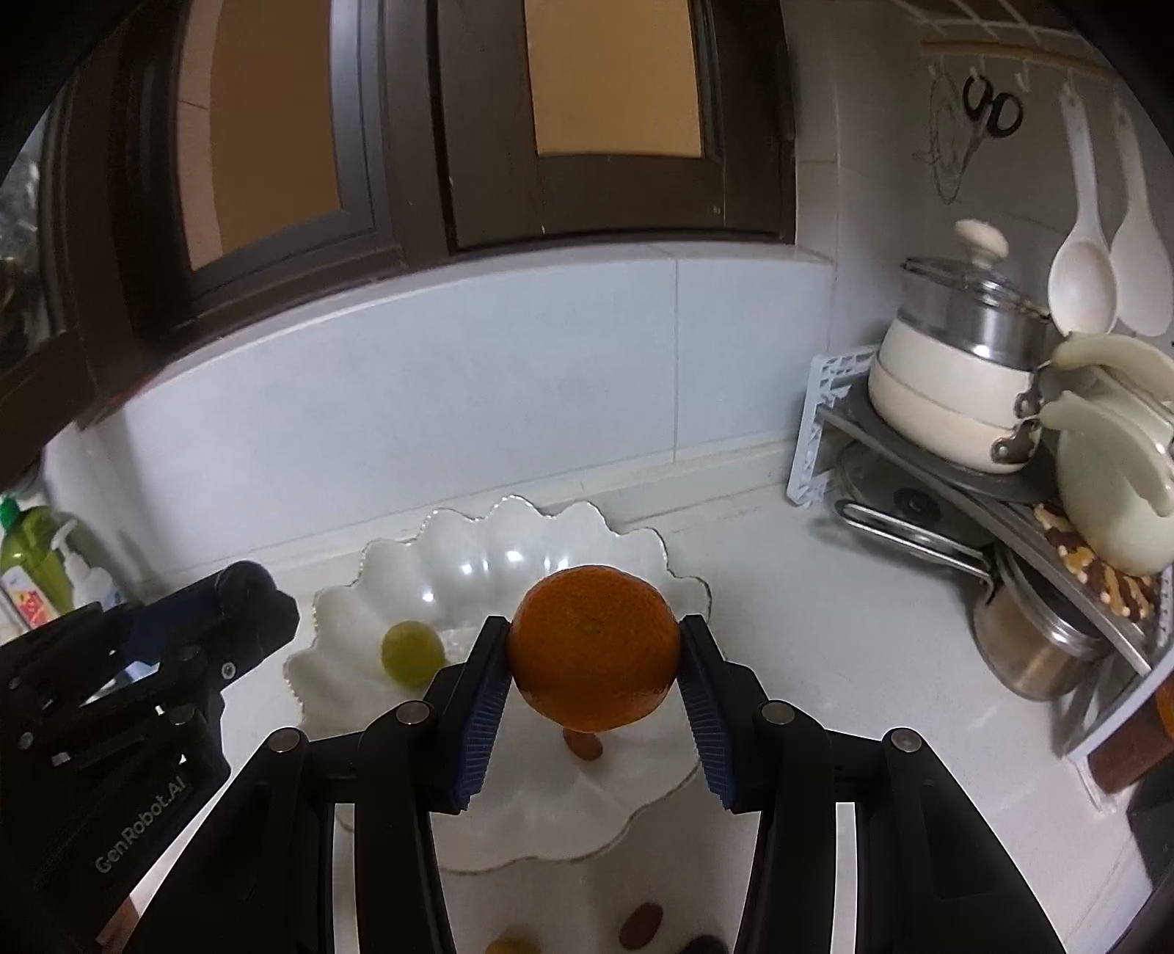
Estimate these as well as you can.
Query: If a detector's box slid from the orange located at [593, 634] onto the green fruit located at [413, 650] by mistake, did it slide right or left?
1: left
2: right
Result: 1
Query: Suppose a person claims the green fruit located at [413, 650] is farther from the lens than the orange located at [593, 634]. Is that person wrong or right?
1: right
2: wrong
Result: 1
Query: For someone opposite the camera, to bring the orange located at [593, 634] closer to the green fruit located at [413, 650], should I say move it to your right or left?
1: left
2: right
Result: 2
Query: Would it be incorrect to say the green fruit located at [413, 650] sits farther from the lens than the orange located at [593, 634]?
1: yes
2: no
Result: 2
